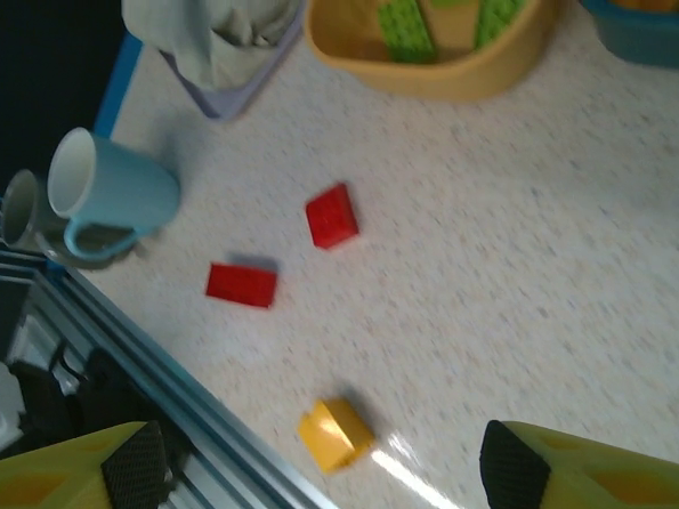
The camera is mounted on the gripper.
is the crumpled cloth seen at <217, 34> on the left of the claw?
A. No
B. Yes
B.
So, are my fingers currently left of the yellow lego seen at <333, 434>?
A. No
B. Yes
B.
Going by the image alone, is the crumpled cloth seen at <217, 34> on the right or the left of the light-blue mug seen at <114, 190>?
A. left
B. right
B.
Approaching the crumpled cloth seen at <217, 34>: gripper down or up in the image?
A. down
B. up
B.
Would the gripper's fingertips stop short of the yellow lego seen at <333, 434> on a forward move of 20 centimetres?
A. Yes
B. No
B.
